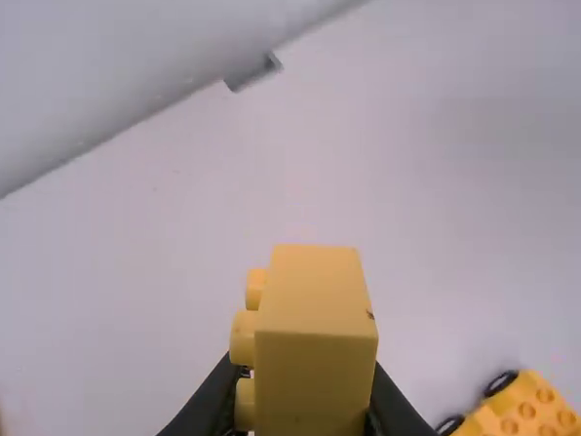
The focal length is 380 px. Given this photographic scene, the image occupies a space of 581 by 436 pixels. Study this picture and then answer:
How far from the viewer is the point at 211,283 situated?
0.34 metres

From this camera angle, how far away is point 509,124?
0.37 m

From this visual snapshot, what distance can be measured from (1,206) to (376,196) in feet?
1.33

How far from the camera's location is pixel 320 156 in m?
0.39

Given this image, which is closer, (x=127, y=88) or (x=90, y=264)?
(x=90, y=264)

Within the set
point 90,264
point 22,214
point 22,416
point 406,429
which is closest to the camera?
point 406,429

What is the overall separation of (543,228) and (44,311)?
1.496 ft

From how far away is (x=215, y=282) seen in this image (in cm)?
34.3

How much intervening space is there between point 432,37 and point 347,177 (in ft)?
0.70

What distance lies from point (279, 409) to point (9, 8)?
0.39 m

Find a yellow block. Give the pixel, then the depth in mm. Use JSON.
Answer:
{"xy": [310, 311], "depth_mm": 73}

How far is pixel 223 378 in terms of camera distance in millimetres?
72

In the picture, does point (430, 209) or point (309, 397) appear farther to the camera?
point (430, 209)

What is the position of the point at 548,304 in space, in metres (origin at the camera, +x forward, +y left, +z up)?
(0.295, -0.204, -0.069)

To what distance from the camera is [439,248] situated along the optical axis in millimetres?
328

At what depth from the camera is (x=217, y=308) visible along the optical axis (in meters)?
0.33

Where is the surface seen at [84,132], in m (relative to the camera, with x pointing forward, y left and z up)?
(0.431, 0.233, 0.097)

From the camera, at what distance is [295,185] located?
0.38 meters
